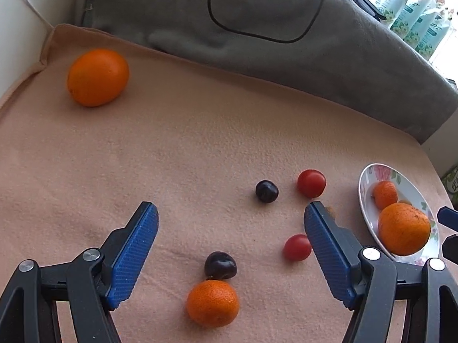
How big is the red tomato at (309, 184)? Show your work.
Physical size: about 3.2 cm
Edge pixels: (305, 195), (317, 170)
Size in pixels = sqrt((317 - 305)^2 + (195 - 170)^2) = 28 px
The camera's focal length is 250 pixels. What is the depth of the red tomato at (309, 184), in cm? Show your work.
Distance from the camera = focal length * physical size / size in pixels = 250 * 3.2 / 28 = 28.6 cm
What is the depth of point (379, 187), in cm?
29.2
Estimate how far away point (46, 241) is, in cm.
13.7
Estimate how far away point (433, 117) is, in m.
0.47
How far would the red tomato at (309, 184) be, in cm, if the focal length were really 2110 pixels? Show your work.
Distance from the camera = focal length * physical size / size in pixels = 2110 * 3.2 / 28 = 241.1 cm
